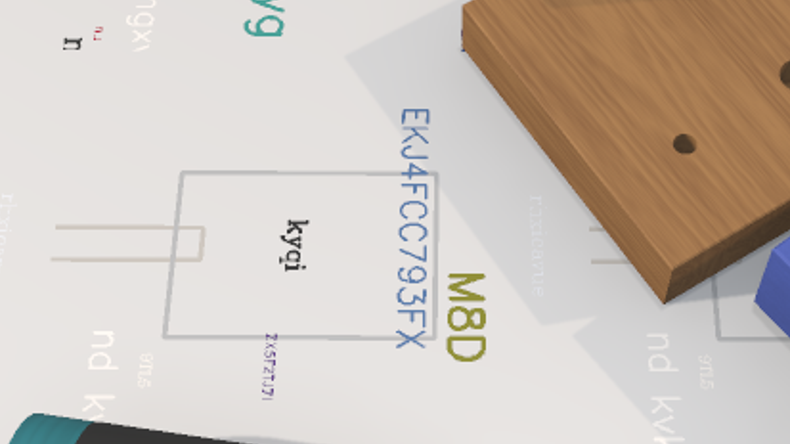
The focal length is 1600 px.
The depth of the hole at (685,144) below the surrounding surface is 9 mm.
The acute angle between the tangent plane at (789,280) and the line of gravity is 1 deg.
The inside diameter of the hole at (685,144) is 7 mm.
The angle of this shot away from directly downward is 30 deg.
